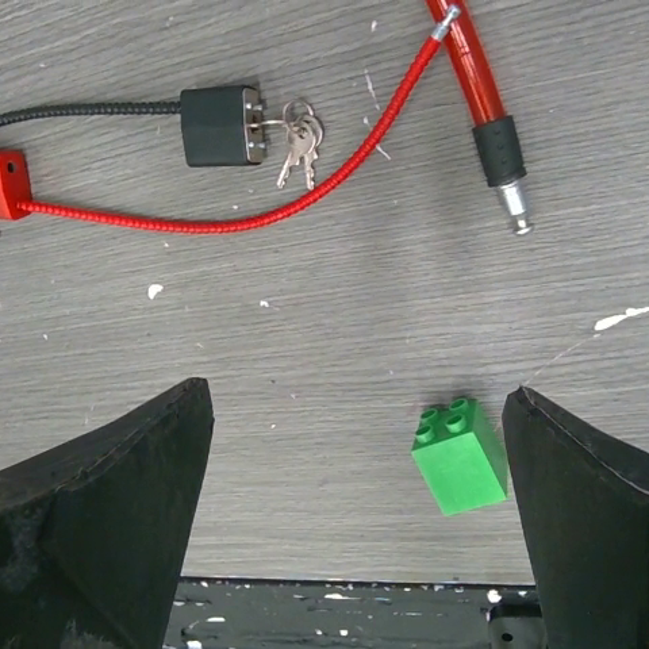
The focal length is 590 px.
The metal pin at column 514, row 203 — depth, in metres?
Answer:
About 0.241 metres from the camera.
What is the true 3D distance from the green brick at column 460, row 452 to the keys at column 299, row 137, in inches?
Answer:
6.3 inches
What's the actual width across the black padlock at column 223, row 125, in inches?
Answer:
I'd estimate 1.4 inches.
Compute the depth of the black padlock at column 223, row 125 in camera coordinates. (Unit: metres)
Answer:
Maybe 0.251 metres.
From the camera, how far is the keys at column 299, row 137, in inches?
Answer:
About 10.3 inches from the camera.
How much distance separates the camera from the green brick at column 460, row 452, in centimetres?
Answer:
The green brick at column 460, row 452 sits about 26.5 centimetres away.
